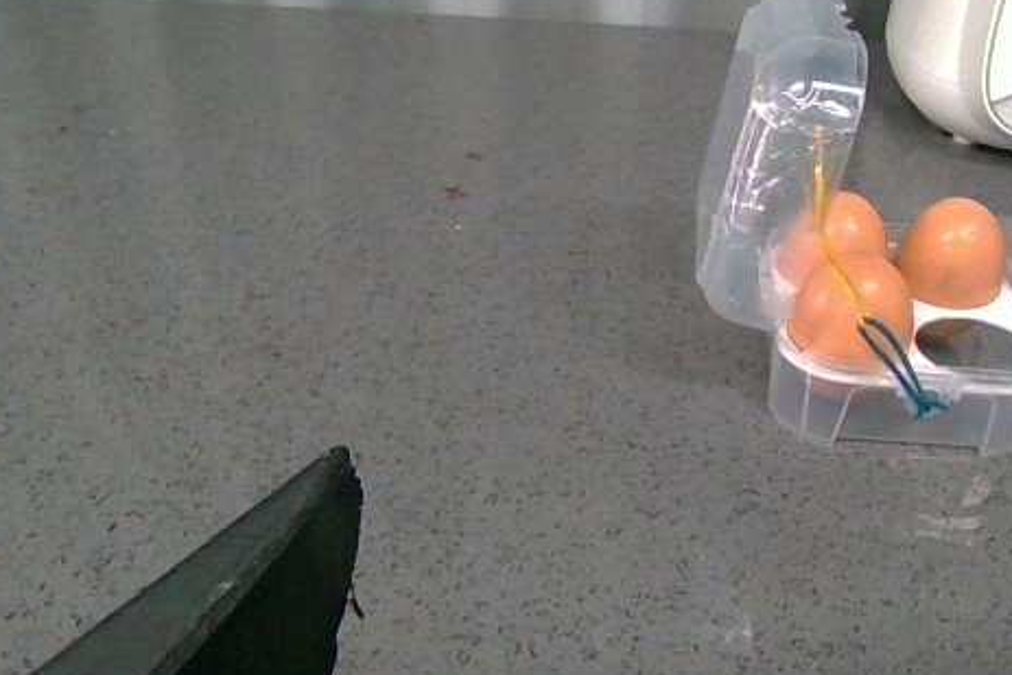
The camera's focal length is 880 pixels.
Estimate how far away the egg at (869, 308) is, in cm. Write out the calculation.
Physical size ≈ 3.9 cm
Edge pixels: (797, 299), (912, 314)
Apparent size = sqrt((912 - 797)^2 + (314 - 299)^2) = 116 px
Distance from the camera = focal length * physical size / apparent size = 880 * 3.9 / 116 = 29.6 cm
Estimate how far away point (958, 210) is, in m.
0.333
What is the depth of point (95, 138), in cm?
50.2
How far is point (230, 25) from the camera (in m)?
0.710
